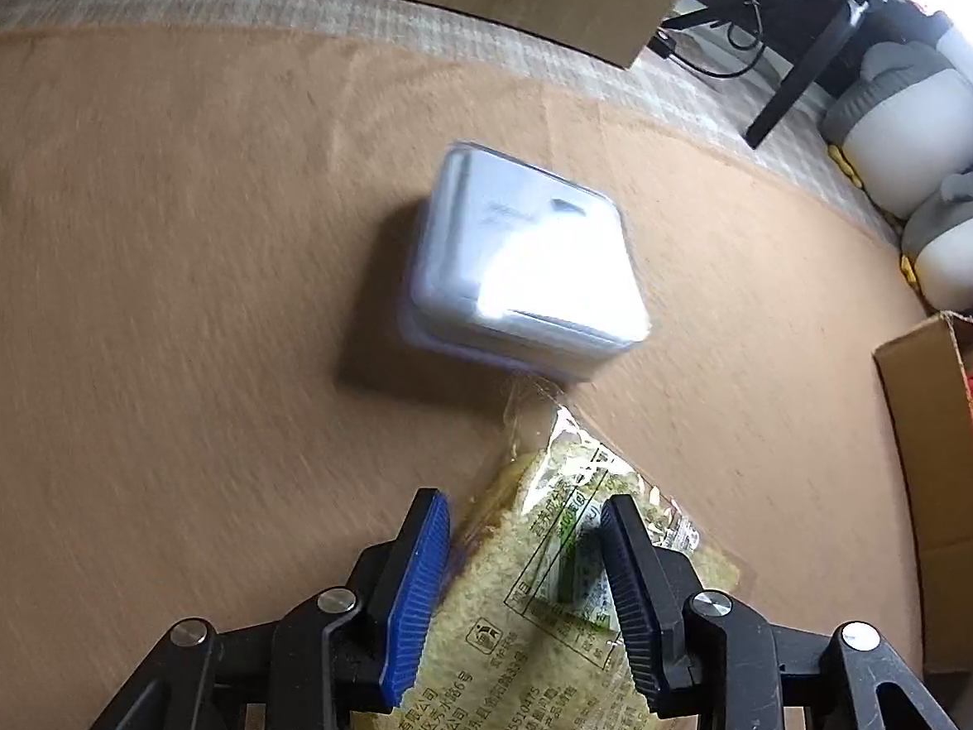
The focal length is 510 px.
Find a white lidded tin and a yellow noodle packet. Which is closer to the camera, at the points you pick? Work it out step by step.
White lidded tin: at (524, 262), depth ≈ 15.1 cm
Yellow noodle packet: at (524, 717), depth ≈ 10.1 cm
Comparison: 10.1 < 15.1
Answer: yellow noodle packet
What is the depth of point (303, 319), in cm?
14.3
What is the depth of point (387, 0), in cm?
21.5
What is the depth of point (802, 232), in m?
0.316
